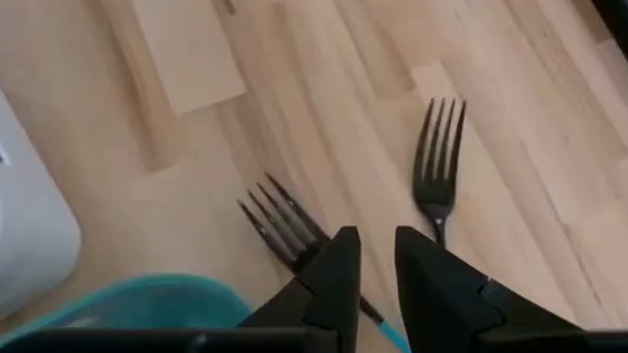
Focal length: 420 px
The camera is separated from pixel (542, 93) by 26.0 centimeters.
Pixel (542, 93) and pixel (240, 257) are 21.3 centimeters apart.
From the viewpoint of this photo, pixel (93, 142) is 22.5 centimeters away.
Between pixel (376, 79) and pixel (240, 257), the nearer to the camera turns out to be pixel (240, 257).
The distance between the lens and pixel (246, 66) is 24.4 centimeters.
